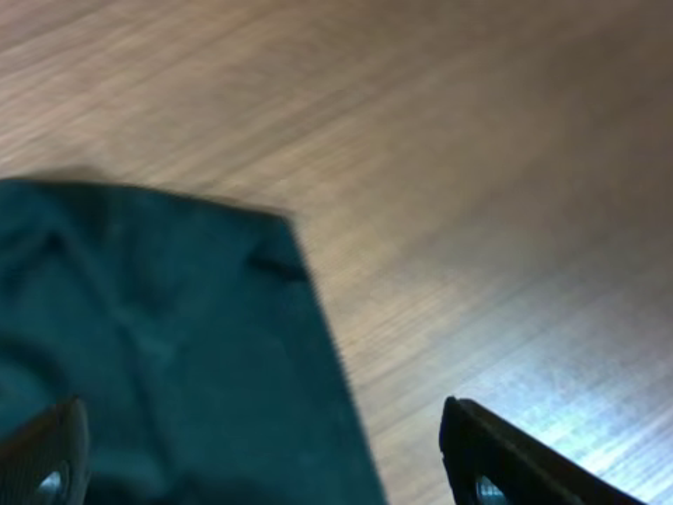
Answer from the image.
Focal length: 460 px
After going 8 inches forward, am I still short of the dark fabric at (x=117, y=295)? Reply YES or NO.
NO
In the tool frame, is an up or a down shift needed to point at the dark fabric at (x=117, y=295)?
down
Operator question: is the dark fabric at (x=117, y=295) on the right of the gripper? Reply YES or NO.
NO
